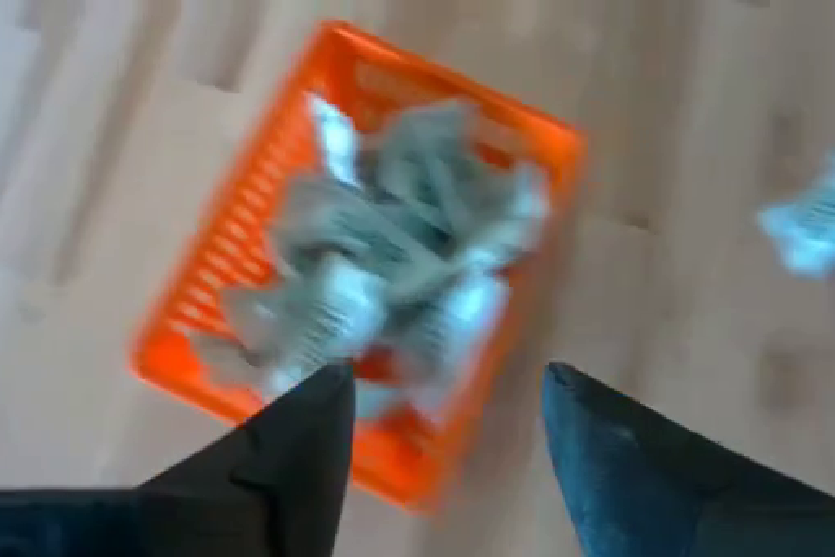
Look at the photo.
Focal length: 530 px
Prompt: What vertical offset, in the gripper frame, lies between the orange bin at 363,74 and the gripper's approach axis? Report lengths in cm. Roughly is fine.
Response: 7 up

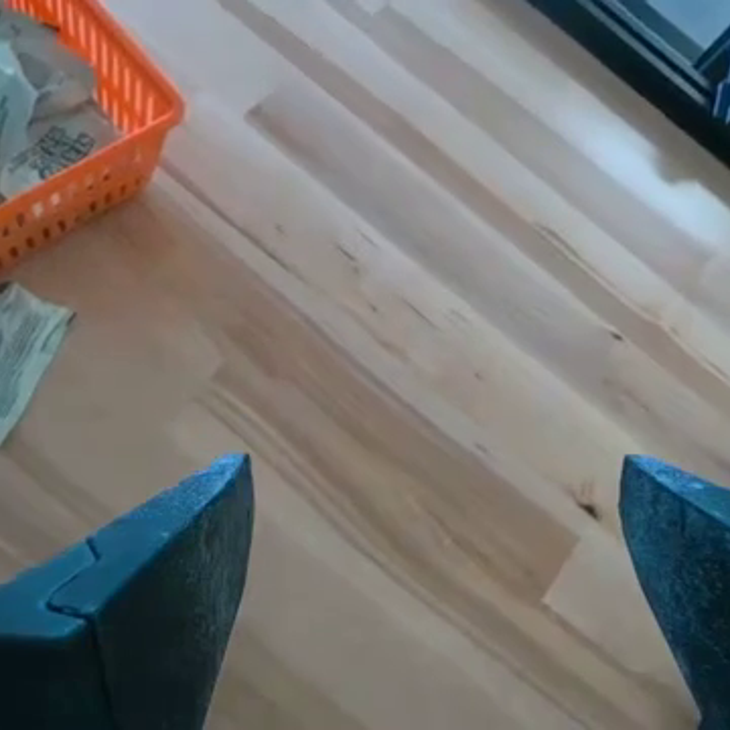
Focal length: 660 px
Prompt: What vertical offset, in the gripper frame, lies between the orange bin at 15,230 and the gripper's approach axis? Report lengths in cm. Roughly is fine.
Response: 2 up

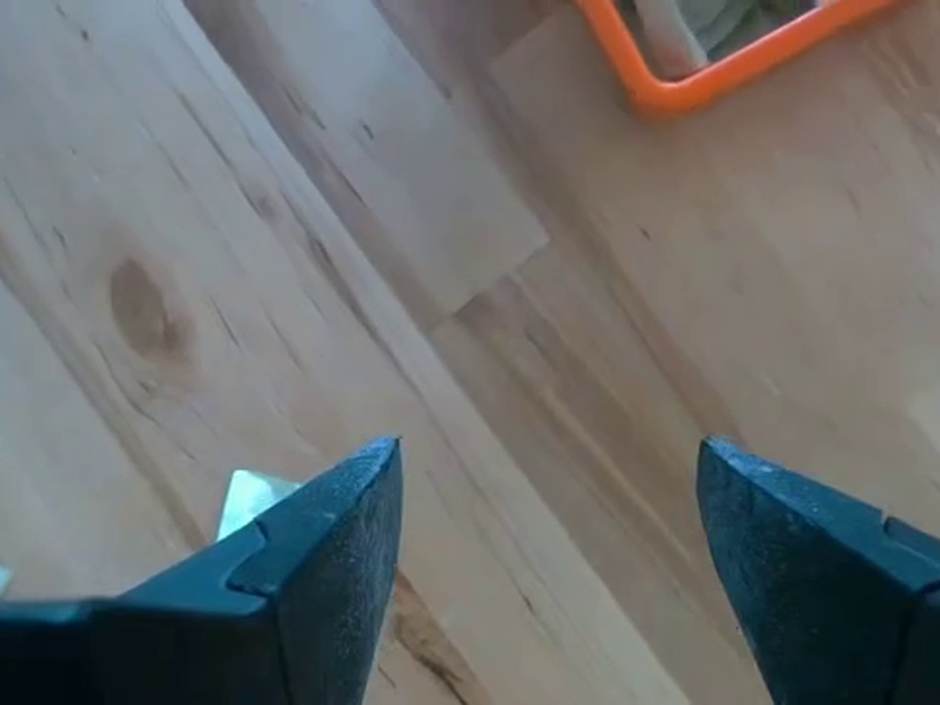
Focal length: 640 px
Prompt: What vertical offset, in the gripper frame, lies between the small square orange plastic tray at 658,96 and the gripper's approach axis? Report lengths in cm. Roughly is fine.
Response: 6 up

